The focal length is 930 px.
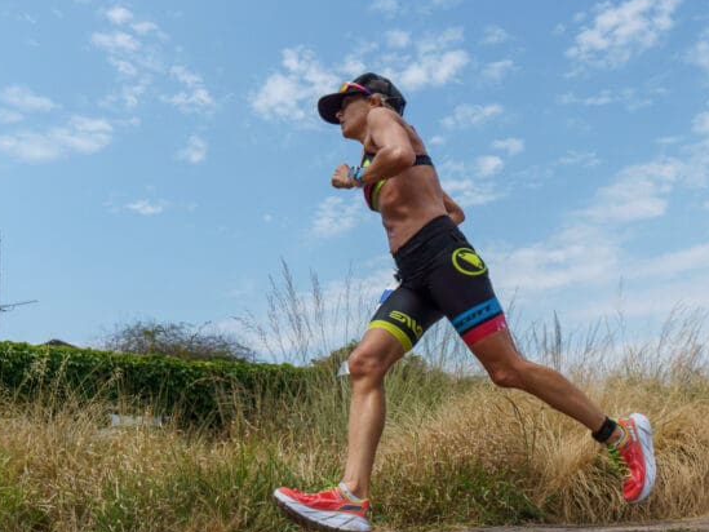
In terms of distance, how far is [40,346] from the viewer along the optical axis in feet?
38.7

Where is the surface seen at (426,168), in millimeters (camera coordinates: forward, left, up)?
(3887, -305, 410)

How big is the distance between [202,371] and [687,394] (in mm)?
8419

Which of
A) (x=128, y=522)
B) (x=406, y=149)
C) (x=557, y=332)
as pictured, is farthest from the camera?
(x=557, y=332)

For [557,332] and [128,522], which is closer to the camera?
[128,522]

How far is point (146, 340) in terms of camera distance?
870 inches

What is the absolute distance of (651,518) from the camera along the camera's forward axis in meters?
4.79

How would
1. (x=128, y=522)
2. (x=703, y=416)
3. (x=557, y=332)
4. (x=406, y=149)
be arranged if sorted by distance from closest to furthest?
1. (x=406, y=149)
2. (x=128, y=522)
3. (x=703, y=416)
4. (x=557, y=332)

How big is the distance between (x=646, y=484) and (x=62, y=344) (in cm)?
1394

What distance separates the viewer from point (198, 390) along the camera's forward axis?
13960 mm

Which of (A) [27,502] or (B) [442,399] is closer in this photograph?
(A) [27,502]

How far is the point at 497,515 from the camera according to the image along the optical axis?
14.6 feet

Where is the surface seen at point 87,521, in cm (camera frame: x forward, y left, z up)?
(464, 132, -126)

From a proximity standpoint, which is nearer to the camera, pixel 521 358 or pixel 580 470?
pixel 521 358

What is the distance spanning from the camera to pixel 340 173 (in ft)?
12.7

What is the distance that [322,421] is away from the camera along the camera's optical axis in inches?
266

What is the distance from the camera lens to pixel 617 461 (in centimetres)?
415

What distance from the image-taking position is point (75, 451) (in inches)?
209

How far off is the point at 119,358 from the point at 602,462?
930cm

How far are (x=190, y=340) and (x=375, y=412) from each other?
710 inches

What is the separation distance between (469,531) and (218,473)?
1.28 metres

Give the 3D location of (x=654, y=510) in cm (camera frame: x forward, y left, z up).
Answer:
(487, -160, -131)

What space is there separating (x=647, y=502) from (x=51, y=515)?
10.1ft
